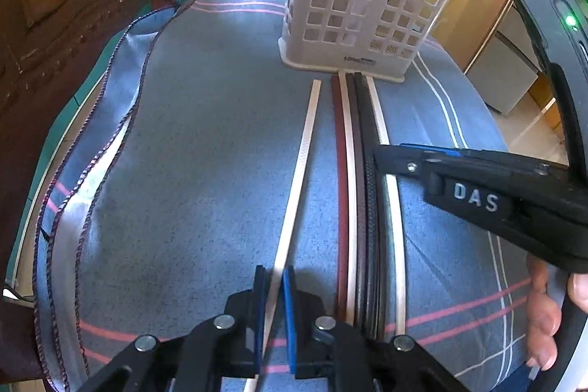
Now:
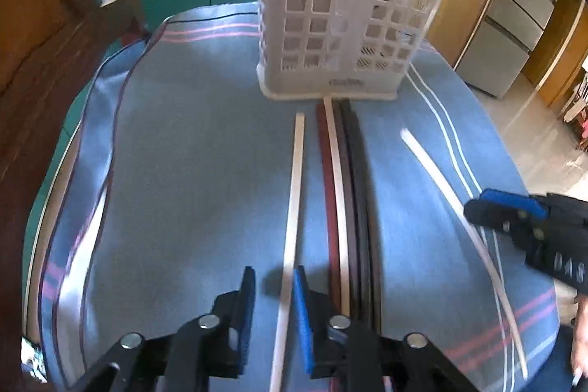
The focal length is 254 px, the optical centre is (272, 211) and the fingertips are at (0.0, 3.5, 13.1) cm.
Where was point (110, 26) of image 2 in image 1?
out of view
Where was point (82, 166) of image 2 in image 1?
[105, 104]
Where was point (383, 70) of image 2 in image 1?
[393, 53]
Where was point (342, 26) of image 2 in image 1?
[361, 9]
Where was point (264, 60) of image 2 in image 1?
[287, 32]
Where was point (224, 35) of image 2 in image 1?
[251, 10]
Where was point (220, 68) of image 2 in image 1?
[244, 38]
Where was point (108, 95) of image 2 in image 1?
[136, 48]
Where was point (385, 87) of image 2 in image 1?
[393, 70]
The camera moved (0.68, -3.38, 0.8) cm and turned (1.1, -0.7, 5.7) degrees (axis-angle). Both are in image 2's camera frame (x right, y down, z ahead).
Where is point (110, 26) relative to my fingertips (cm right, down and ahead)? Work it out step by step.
Match in image 1: out of view, so can't triangulate
Depth ≈ 14.3 cm
Right of the camera ≈ -14.3 cm
Down from the camera ≈ -16.4 cm
From the fingertips = (right, down, depth) - fingertips = (-14.3, -16.4, 14.3) - (0.0, 3.5, 13.1) = (-14.3, -19.9, 1.2) cm
Would the fingertips close on that exact spot? no
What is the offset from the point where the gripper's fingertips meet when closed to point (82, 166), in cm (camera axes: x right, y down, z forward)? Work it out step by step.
Match in image 1: (105, 104)
Lens distortion: too large to triangulate
Depth ≈ 15.3 cm
Right of the camera ≈ -14.8 cm
Down from the camera ≈ -3.5 cm
From the fingertips = (right, down, depth) - fingertips = (-14.8, -3.5, 15.3) - (0.0, 3.5, 13.1) = (-14.8, -7.0, 2.2) cm
Would the fingertips close on that exact spot? no
